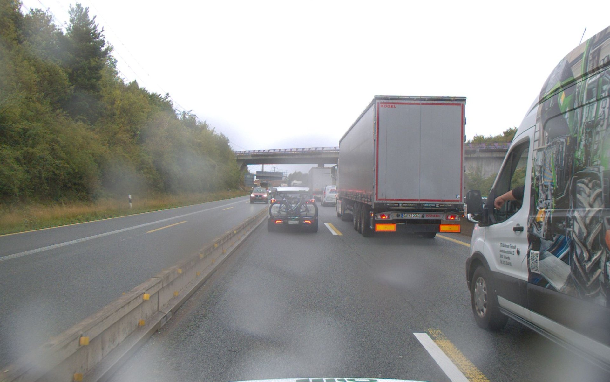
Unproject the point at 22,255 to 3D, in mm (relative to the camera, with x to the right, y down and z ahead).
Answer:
(-6332, 1406, 11297)

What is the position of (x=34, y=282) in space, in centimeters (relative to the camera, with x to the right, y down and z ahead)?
(-437, 143, 815)

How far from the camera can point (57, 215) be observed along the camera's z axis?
21346mm

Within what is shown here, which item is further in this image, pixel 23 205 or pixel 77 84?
pixel 77 84

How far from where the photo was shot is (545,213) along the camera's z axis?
444 centimetres

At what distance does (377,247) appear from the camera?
1391 centimetres

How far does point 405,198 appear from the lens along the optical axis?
14.0m

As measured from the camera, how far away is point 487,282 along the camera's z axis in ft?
19.0

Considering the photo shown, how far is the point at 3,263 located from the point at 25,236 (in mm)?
6093

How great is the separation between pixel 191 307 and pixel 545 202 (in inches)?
172

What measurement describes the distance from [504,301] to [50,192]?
26.7m

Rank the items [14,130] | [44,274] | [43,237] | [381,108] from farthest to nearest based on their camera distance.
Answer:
[14,130] > [43,237] > [381,108] > [44,274]

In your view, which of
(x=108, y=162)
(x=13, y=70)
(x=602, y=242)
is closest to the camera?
(x=602, y=242)

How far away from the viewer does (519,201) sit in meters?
5.05

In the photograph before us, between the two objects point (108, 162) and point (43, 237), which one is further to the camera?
point (108, 162)

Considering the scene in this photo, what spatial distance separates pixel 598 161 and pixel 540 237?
1.04m

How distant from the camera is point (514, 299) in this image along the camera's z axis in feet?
16.8

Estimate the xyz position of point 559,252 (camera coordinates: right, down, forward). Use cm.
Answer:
(198, 49, 406)

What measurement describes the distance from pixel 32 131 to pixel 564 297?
2575 centimetres

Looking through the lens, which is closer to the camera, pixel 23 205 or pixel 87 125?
pixel 23 205

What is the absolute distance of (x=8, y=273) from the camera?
355 inches

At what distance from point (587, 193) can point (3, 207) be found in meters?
23.5

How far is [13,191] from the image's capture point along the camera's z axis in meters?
22.6
